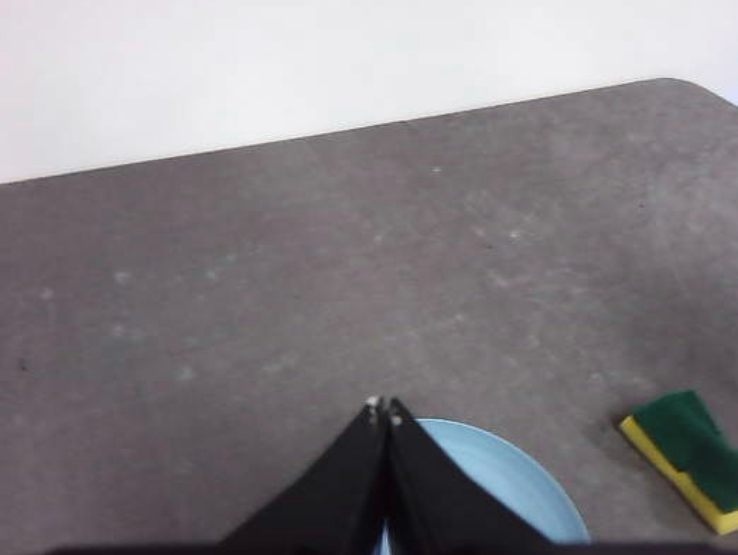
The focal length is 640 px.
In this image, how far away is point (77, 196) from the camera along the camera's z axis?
28.39 inches

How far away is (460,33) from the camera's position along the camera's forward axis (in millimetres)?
869

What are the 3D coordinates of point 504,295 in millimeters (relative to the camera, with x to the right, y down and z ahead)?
(139, 18, 654)

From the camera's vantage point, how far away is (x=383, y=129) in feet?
2.963

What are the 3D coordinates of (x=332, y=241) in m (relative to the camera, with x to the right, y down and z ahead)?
(-0.039, -0.039, 0.699)

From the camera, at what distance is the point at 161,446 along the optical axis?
0.485 meters

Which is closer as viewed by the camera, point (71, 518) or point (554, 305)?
point (71, 518)

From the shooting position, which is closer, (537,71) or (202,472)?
(202,472)

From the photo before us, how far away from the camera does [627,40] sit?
1.022 metres

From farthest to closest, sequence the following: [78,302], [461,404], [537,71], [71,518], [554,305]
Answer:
[537,71], [554,305], [78,302], [461,404], [71,518]

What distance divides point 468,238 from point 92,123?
43.7 cm

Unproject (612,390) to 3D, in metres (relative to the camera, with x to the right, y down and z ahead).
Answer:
(0.217, 0.100, 0.566)

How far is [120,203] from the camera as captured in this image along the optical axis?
2.357ft

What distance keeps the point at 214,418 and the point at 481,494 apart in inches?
17.61

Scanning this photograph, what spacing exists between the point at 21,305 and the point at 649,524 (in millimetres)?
554

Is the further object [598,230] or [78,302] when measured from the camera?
[598,230]

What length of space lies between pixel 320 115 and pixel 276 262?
27.6 cm

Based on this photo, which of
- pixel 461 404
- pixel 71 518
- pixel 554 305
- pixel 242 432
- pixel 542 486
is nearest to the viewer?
pixel 71 518

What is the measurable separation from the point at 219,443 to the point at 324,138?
19.54 inches

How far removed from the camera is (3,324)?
1.862 feet

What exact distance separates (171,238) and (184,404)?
8.76 inches

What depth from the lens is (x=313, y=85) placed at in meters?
0.820

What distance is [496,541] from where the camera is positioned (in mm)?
77
